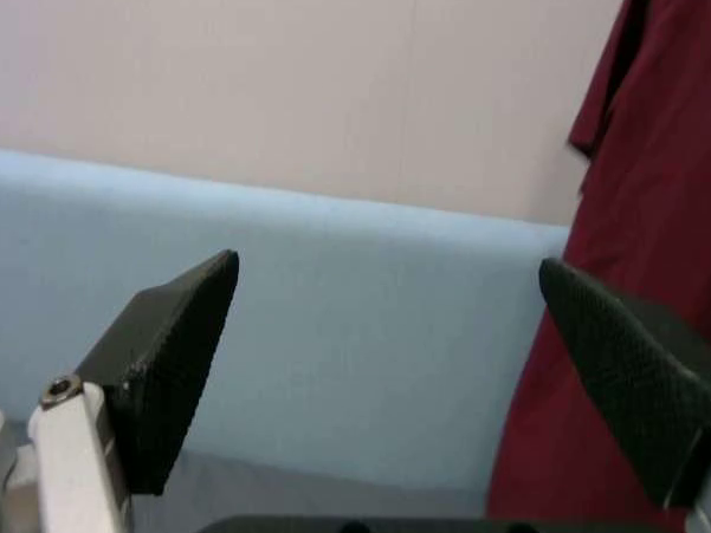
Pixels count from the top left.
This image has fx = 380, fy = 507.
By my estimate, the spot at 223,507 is 61.5 cm from the camera.
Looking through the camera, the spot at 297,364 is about 69.8 cm away.
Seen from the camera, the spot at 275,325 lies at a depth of 68.4 cm.
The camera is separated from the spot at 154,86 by 71.9 cm.
